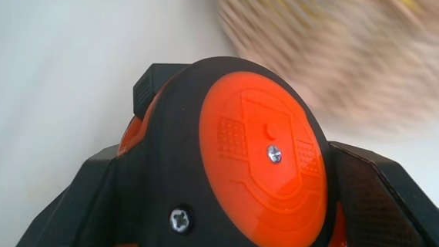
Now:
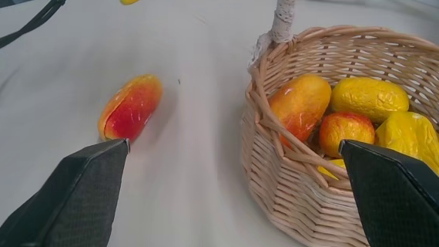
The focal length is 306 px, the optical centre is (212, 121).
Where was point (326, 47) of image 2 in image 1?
out of view
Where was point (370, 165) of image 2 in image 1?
on the gripper
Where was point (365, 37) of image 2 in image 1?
out of view
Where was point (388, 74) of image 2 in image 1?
out of view
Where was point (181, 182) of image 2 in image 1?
out of view
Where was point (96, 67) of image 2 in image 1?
out of view
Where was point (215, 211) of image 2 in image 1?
[203, 36]
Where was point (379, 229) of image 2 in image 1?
on the gripper
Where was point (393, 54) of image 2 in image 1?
out of view
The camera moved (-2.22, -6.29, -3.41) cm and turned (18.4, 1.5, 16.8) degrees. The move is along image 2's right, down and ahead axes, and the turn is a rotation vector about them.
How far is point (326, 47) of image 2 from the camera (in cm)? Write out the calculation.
In image 1: out of view, so can't triangulate
Estimated depth ≈ 31.7 cm
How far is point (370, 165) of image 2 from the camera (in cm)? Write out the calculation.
In image 1: it moves with the camera, so can't triangulate
Estimated depth ≈ 8.3 cm
